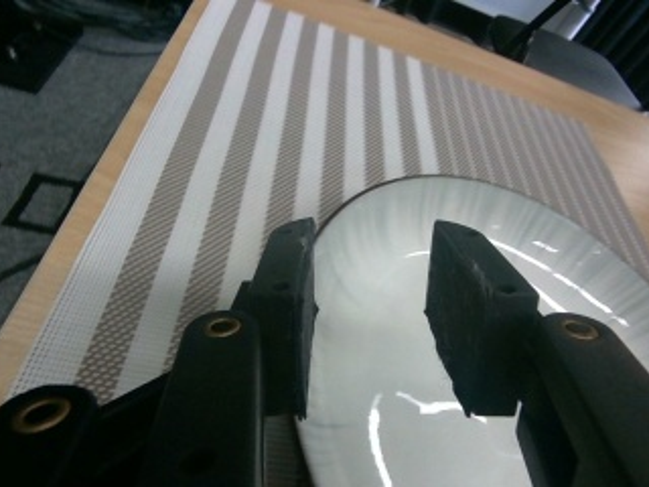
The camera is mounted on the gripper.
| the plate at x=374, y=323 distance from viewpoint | 0.171 meters. |
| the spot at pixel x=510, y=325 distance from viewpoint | 0.075 meters. |
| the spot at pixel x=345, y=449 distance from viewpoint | 0.133 meters. |
